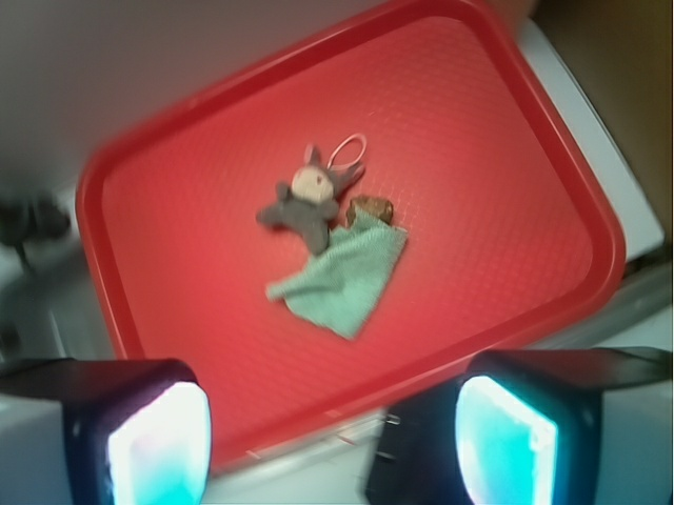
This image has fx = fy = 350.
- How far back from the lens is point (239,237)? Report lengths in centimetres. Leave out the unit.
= 29.9
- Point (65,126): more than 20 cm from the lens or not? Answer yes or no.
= Yes.
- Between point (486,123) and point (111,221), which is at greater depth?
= point (111,221)
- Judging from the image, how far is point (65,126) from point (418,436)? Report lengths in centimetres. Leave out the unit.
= 39.6
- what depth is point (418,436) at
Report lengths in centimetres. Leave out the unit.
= 24.7
